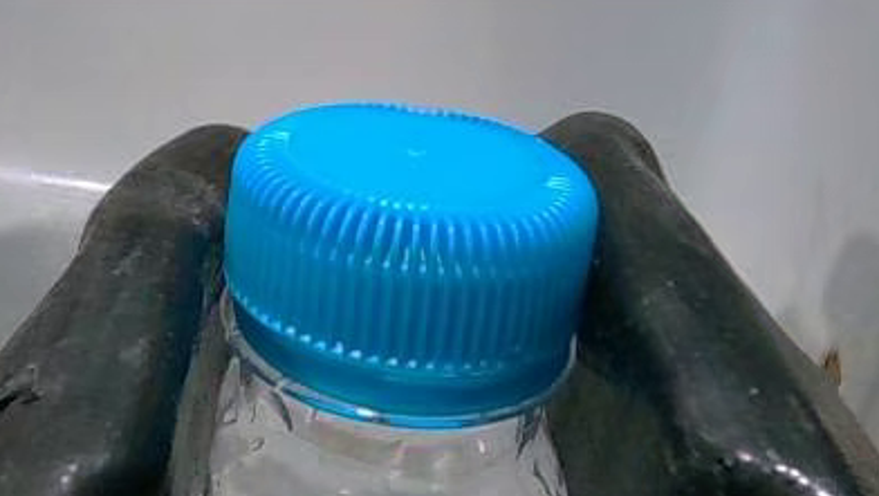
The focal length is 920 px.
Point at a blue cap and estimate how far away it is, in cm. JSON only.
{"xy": [411, 245], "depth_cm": 6.5}
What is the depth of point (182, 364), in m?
0.065
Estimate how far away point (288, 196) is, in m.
0.069
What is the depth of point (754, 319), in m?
0.063
